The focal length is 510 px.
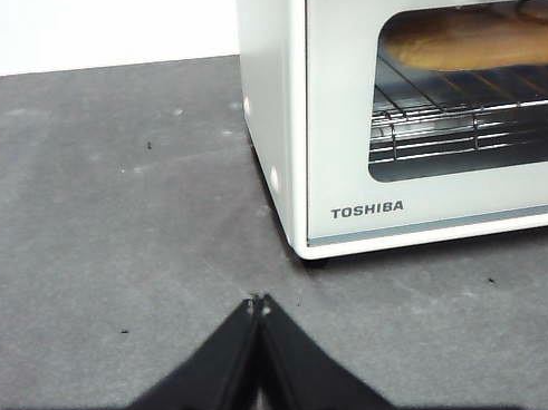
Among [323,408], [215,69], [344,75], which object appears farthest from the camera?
[215,69]

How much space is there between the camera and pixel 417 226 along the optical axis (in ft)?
0.96

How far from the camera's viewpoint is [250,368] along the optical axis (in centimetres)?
10.2

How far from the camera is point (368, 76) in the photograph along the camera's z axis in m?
0.24

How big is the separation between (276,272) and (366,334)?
0.07m

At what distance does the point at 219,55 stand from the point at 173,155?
317 millimetres

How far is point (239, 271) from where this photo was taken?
322 millimetres

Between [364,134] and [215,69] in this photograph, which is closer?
[364,134]

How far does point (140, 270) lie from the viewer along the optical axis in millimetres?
328

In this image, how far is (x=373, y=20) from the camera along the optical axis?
224 mm

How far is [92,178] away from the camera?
0.44m

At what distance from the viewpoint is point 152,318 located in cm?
29.1

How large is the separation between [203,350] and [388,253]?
249 mm

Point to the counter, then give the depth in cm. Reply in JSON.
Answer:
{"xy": [60, 220], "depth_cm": 38.3}

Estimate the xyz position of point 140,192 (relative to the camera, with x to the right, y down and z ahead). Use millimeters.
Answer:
(-110, -11, 412)

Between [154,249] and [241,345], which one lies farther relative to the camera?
[154,249]

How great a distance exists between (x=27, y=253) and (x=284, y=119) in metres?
0.21

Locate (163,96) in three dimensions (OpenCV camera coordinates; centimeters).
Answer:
(-13.1, -12.9, 59.8)
